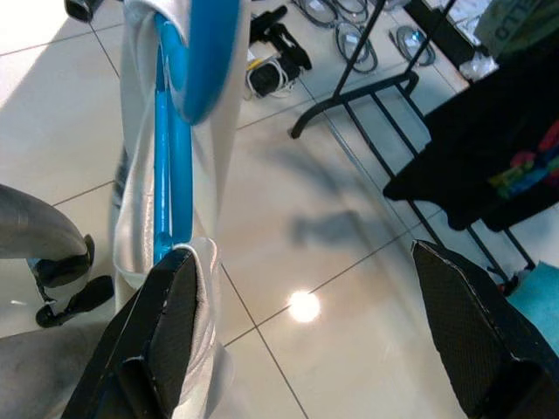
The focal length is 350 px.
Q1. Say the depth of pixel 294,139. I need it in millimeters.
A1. 1109 millimeters.

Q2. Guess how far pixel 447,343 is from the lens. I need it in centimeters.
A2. 8.7 centimeters.

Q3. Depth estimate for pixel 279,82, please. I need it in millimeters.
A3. 1135 millimeters.

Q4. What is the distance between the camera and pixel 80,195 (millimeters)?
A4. 946 millimeters.

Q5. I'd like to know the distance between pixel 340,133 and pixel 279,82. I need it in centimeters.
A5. 25.6 centimeters.

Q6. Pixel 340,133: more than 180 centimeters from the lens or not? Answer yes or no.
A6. No.

